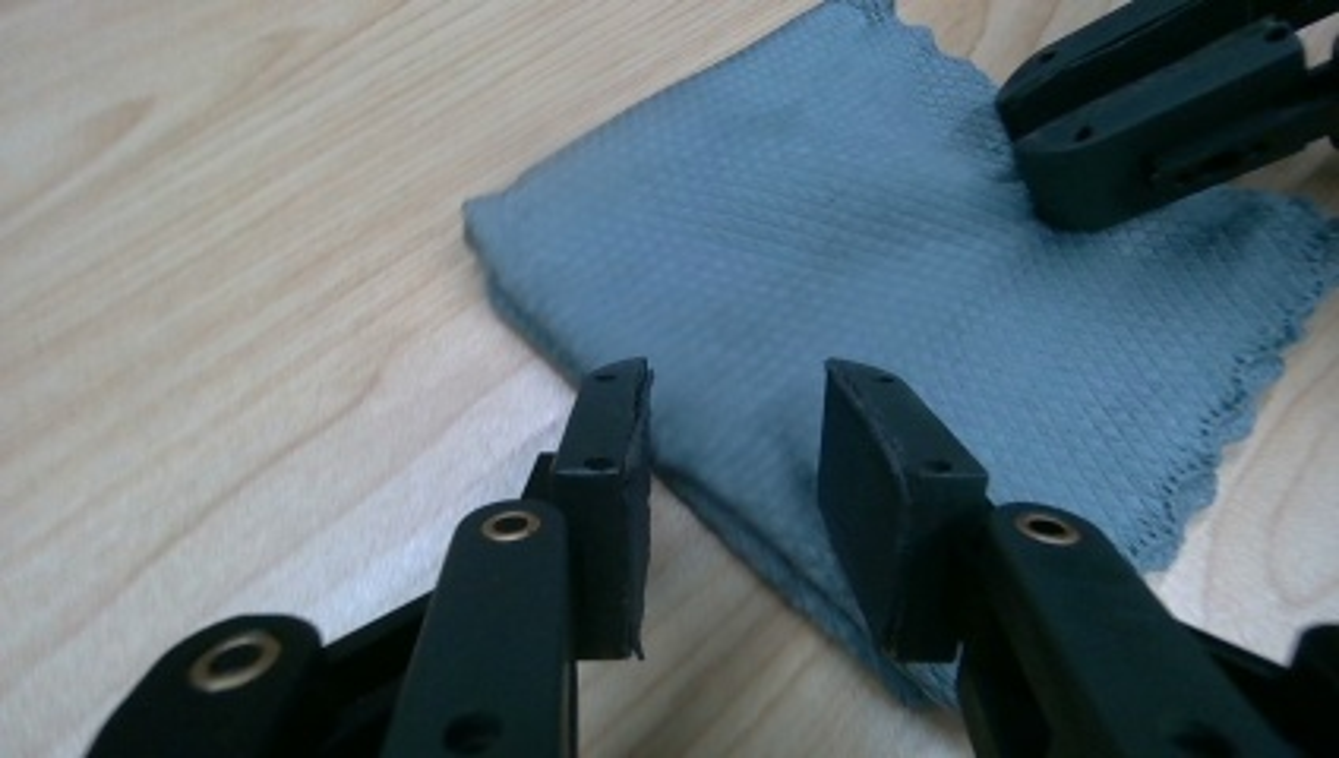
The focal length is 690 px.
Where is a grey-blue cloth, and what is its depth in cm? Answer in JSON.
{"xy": [784, 222], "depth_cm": 12.3}
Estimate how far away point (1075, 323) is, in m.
0.11
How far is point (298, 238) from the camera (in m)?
0.13
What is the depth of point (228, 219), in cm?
13.6
